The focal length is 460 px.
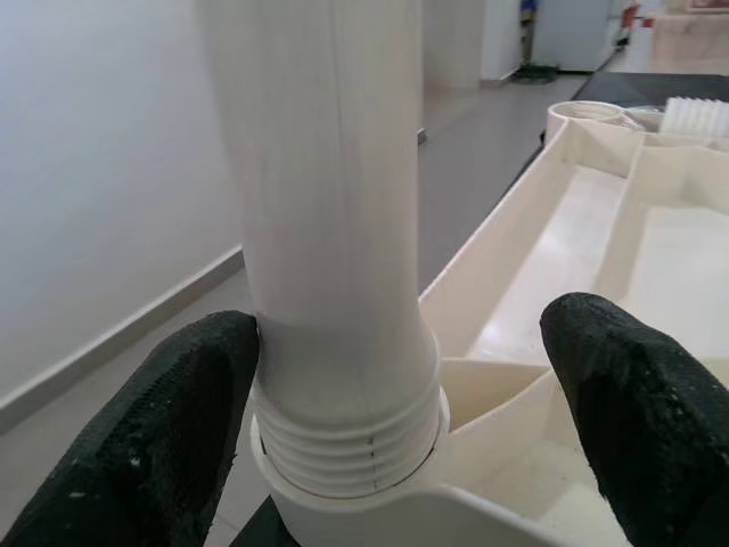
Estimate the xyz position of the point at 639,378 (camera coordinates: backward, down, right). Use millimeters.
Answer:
(-68, 16, 40)

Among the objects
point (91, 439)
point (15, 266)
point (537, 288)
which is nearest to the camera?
point (91, 439)

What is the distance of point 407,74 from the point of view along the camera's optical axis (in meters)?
0.074

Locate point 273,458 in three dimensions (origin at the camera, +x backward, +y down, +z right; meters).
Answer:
(-0.105, 0.043, -0.022)

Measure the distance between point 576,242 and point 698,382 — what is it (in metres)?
0.223

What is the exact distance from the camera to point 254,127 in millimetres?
72

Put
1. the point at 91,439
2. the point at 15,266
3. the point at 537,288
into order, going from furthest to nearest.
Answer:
1. the point at 15,266
2. the point at 537,288
3. the point at 91,439

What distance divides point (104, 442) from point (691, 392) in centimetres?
7.9

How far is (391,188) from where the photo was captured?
0.078 metres

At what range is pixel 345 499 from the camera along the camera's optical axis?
0.327ft

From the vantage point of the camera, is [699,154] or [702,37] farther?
[702,37]

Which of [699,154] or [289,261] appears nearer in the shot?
[289,261]

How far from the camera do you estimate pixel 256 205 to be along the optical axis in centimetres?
7.9

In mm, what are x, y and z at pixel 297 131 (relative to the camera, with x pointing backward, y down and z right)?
(-70, -21, -11)

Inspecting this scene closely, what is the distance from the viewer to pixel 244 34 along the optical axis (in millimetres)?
66

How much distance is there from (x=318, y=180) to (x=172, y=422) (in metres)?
0.042

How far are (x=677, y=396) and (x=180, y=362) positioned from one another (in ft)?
0.239

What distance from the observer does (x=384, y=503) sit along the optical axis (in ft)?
0.326

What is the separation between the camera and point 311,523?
103mm

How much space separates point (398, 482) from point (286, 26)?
90 mm

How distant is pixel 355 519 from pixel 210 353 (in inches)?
2.01

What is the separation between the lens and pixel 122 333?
1.068 meters

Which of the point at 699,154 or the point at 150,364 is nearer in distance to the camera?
the point at 150,364
